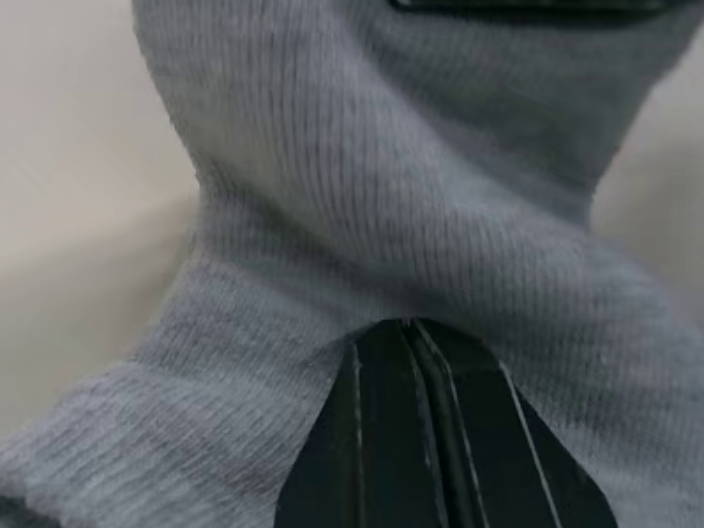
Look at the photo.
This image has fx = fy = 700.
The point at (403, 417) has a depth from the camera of 67mm.
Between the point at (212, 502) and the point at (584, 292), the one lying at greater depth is the point at (584, 292).
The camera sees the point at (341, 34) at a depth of 86mm.
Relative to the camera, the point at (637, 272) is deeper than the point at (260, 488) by 25mm.
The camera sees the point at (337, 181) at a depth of 84mm.
